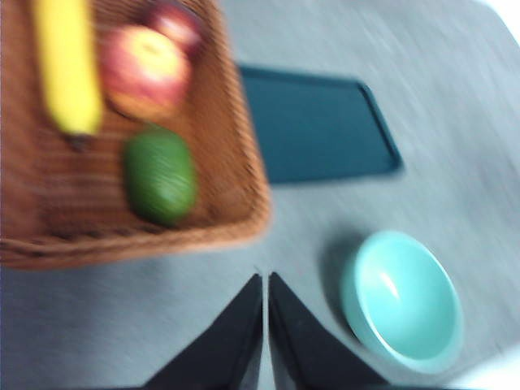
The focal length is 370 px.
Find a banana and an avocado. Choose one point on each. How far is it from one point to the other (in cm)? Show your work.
Banana: pixel (67, 68), depth ~ 28.7 cm
Avocado: pixel (160, 175), depth ~ 27.3 cm
Gap in the image plane ~ 11.3 cm
Depth gap = 28.7 - 27.3 = 1.4 cm
Distance = sqrt(gap in the image plane**2 + depth gap**2) = sqrt(11.3**2 + 1.4**2) = 11.4 cm
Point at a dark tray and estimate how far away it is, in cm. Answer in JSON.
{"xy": [317, 122], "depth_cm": 47.5}
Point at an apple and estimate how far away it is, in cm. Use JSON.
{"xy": [147, 68], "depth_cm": 29.6}
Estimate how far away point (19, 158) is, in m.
0.261
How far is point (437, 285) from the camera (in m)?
0.375
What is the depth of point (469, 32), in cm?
85.0
